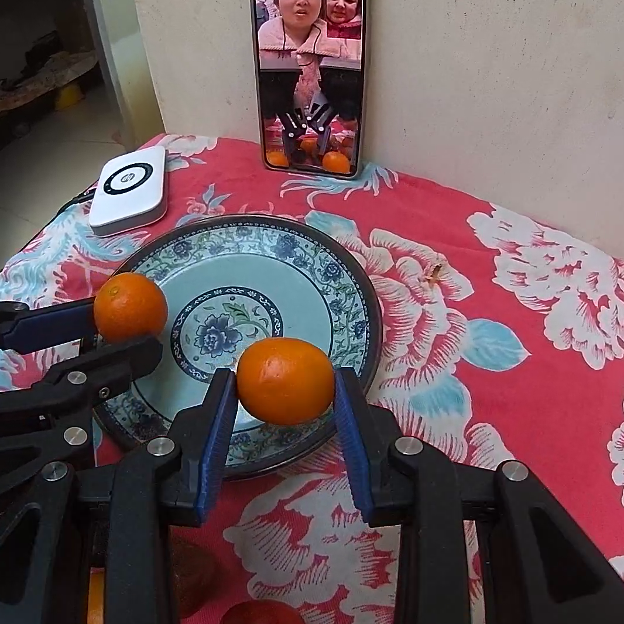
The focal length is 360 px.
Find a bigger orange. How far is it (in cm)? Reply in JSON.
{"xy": [284, 377], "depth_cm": 11.1}
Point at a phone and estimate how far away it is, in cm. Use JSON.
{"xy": [310, 4], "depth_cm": 17.2}
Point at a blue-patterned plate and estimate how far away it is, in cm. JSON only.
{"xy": [239, 279], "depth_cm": 19.6}
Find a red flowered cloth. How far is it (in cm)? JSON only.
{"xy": [528, 345], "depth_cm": 16.0}
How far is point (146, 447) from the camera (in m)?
0.074
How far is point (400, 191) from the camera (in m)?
0.239
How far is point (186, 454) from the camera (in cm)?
7.7
